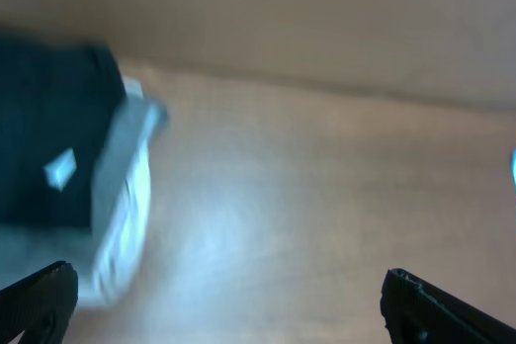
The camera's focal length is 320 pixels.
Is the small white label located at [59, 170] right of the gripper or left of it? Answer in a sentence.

The small white label located at [59, 170] is positioned to the gripper's left.

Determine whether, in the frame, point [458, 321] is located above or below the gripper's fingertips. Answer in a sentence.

Point [458, 321] appears below the gripper's fingertips in the frame.

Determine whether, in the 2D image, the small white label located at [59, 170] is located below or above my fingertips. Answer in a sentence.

The small white label located at [59, 170] appears above the fingertips in the 2D image.

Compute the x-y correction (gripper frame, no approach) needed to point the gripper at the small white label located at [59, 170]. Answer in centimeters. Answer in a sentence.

The sideways and vertical offset from the gripper's axis to the small white label located at [59, 170] is 14.9 cm to the left and 5.3 cm down.

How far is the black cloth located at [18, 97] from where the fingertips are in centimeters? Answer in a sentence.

Measured at the fingertips, my distance to the black cloth located at [18, 97] is 27.5 cm.

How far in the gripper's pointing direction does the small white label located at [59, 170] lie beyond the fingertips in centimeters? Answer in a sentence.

The gripper's remaining advance to be level with the small white label located at [59, 170] is 17.7 cm.

